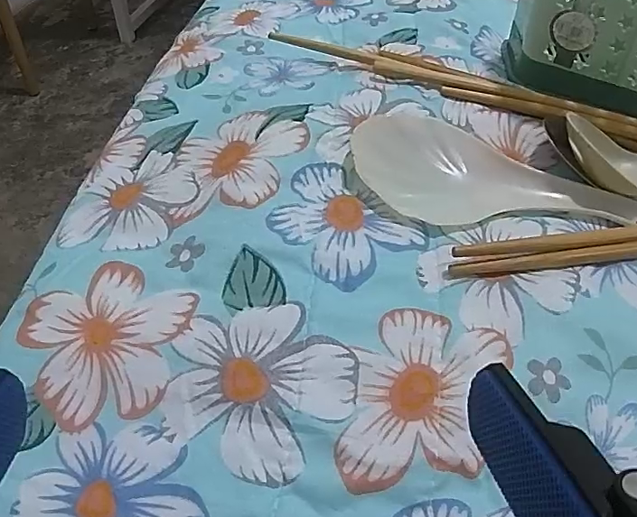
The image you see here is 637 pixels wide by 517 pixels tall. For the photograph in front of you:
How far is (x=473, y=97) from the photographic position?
0.287 m

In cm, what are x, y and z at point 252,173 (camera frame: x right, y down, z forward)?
(-3.0, -3.9, 25.1)

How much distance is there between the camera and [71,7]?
4.990ft

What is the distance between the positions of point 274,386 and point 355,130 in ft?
0.421

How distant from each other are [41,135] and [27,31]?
628 mm

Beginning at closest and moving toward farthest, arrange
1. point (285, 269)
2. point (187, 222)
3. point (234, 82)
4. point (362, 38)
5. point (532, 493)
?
1. point (532, 493)
2. point (285, 269)
3. point (187, 222)
4. point (234, 82)
5. point (362, 38)

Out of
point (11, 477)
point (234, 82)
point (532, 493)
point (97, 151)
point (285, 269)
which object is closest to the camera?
point (532, 493)

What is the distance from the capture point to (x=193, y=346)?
0.200m

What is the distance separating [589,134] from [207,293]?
203 millimetres

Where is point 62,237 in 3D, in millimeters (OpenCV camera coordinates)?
(-122, -9, 247)

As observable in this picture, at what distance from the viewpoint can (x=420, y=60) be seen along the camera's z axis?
1.000ft

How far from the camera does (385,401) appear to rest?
0.616ft

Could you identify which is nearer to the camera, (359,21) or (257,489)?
(257,489)

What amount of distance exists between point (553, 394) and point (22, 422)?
0.171 metres

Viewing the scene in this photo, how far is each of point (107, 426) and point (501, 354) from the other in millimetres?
145

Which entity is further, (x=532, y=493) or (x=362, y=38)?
(x=362, y=38)

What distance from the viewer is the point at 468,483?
17.0cm

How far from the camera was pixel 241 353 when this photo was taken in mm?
198

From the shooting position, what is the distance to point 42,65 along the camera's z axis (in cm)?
128.1

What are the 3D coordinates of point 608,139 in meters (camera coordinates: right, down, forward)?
(0.162, -0.062, 0.272)

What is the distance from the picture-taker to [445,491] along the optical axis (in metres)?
0.169

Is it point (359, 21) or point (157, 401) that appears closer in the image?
point (157, 401)

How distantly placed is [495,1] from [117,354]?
0.354m
